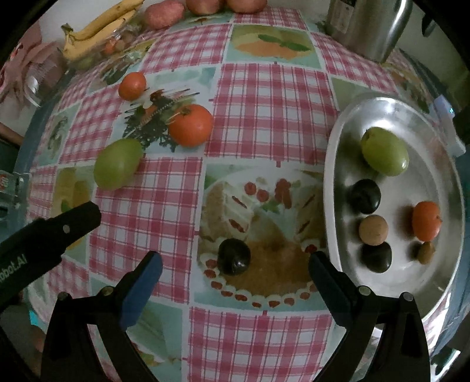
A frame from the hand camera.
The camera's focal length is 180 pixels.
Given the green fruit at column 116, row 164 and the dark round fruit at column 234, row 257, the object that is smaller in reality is the dark round fruit.
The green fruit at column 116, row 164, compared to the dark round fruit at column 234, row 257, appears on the left side in the image.
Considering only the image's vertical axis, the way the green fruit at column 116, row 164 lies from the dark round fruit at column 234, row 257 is up.
